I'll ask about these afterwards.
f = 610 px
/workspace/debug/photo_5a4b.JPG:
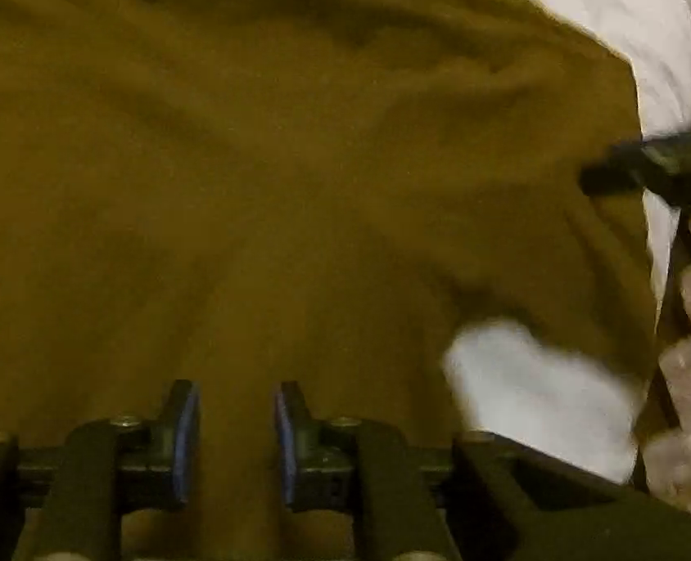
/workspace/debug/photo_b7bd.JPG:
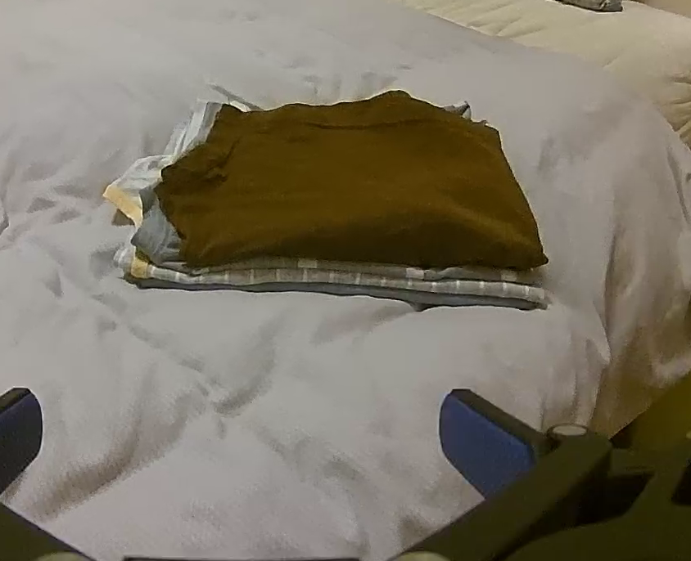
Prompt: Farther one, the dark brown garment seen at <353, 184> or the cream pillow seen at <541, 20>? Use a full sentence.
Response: When the dark brown garment seen at <353, 184> and the cream pillow seen at <541, 20> are compared by camera distance, the farther is the cream pillow.

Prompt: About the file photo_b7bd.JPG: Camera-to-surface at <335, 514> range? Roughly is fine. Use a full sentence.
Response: The depth of the surface at <335, 514> is 27 cm.

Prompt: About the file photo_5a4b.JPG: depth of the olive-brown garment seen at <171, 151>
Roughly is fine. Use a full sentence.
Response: In camera coordinates, the olive-brown garment seen at <171, 151> has a depth of 24 cm.

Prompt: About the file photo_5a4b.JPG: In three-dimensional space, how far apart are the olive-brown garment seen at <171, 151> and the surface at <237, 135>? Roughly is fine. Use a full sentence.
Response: The olive-brown garment seen at <171, 151> and the surface at <237, 135> sit about 3 cm from each other.

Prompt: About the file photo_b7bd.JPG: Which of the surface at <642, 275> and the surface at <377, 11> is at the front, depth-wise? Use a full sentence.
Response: Looking at the surface at <642, 275> and the surface at <377, 11>, the camera sits closer to the surface at <642, 275>.

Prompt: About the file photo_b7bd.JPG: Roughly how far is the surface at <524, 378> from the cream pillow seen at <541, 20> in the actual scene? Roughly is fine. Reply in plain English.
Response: Straight-line distance, the surface at <524, 378> to the cream pillow seen at <541, 20>: 79 cm.

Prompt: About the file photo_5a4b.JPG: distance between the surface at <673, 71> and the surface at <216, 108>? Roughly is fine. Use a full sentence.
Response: As the crow flies, the surface at <673, 71> to the surface at <216, 108> is 44 cm.

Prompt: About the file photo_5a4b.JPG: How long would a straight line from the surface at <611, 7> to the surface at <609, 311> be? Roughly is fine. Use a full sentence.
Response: The surface at <611, 7> and the surface at <609, 311> sit about 35 cm from each other.

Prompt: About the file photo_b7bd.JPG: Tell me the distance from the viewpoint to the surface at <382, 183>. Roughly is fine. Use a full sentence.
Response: From where the picture was taken, the surface at <382, 183> is about 49 cm away.

